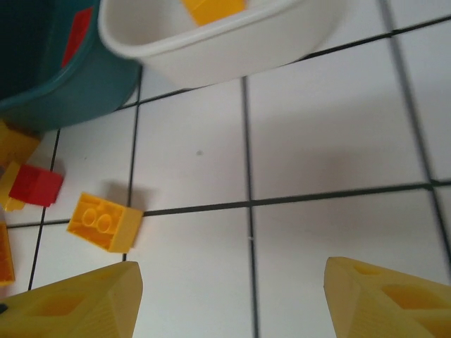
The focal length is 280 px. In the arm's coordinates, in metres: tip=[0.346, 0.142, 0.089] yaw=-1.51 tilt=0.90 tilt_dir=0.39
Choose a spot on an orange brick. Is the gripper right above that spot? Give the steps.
Orange brick: at (106, 222)
Going straight down, the gripper lands at: (282, 276)
Gap right in the picture ≈ -0.119 m
Gap up in the picture ≈ 0.037 m
Picture right, in the arm's axes = (cos(yaw), sin(yaw)) = (cos(-1.51), sin(-1.51)) = (0.061, -0.998)
Picture up, in the arm's axes = (-sin(yaw), cos(yaw)) = (0.998, 0.061)
Move = gap right * picture right + gap up * picture up = -0.119 * (0.061, -0.998) + 0.037 * (0.998, 0.061) = (0.030, 0.121) m
Goal = tip + move = (0.346, 0.142) + (0.030, 0.121) = (0.376, 0.263) m
Distance to move = sqrt(0.030^2 + 0.121^2) = 0.125 m
Lined up (within 0.02 m)? 0.125 >= 0.02, so no
